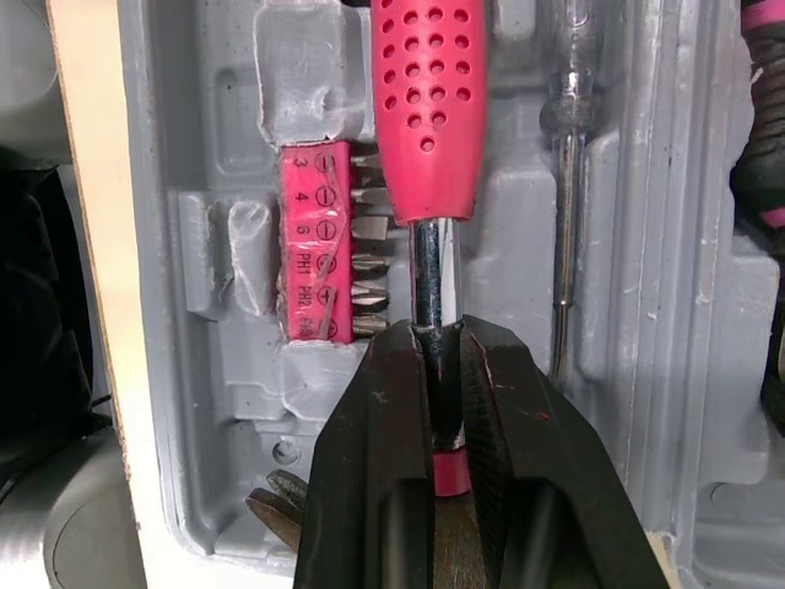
What's the real length of the pink bit holder, longest dimension (centimetres)? Round it. Number only. Answer: 4
What's the depth of the pink bit holder in this frame (centimetres)? Round it. Number only. Answer: 11
depth from camera for the tool case
Answer in centimetres. Round it. Number only. Answer: 10
